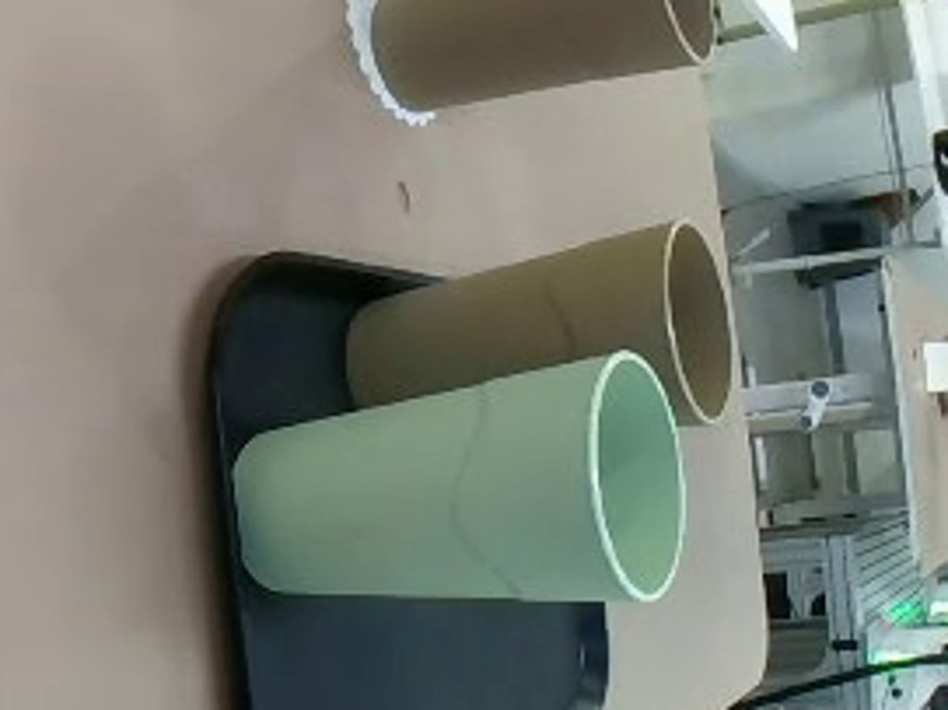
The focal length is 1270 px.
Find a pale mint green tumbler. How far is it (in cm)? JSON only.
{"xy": [533, 487], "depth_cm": 40.8}
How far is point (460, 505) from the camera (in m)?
0.424
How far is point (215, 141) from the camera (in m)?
0.495
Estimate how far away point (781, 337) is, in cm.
484.9
